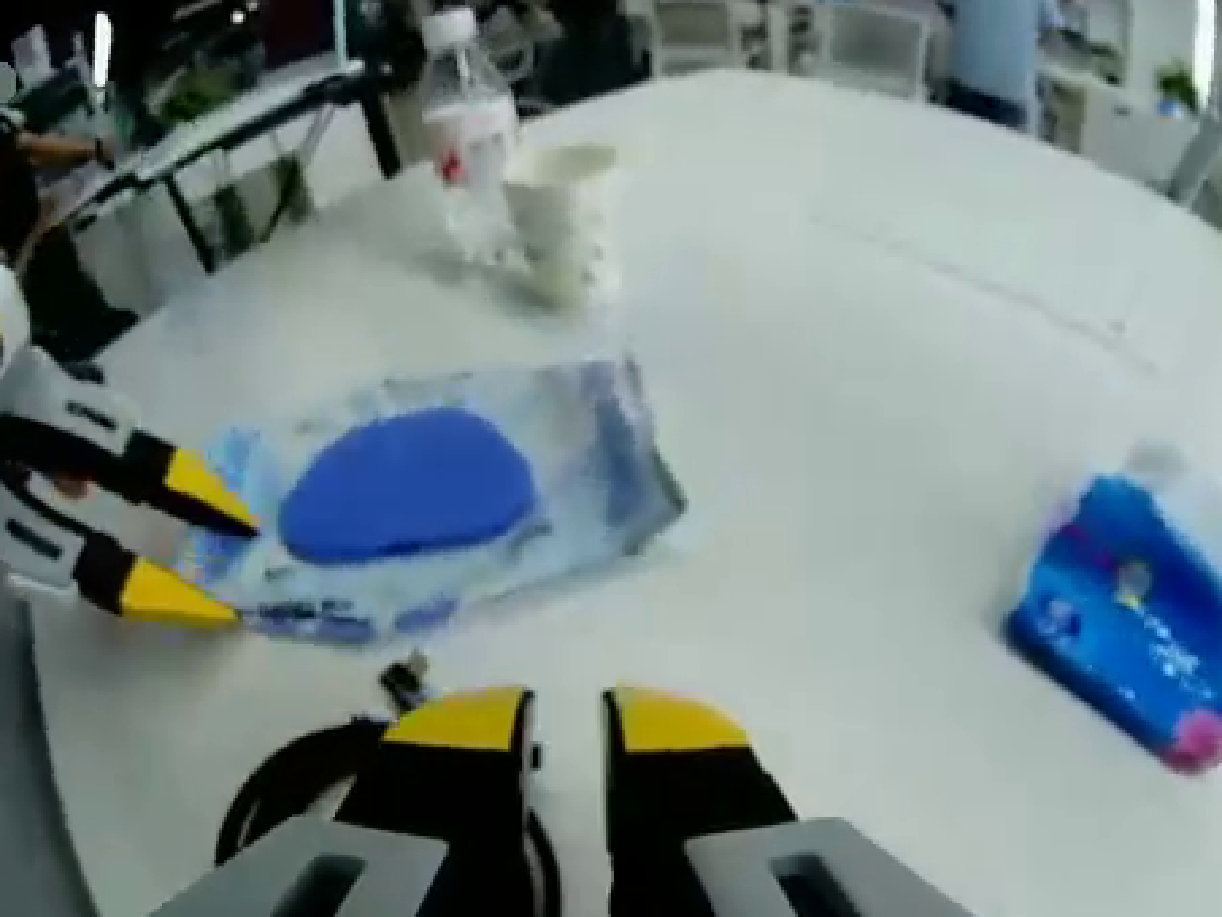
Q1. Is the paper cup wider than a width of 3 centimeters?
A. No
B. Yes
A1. B

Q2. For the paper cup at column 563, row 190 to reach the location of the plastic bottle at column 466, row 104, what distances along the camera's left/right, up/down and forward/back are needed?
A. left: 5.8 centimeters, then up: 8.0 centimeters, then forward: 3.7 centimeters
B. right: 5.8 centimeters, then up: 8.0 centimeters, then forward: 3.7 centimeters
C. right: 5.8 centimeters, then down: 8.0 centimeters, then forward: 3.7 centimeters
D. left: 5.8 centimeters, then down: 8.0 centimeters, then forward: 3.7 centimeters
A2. A

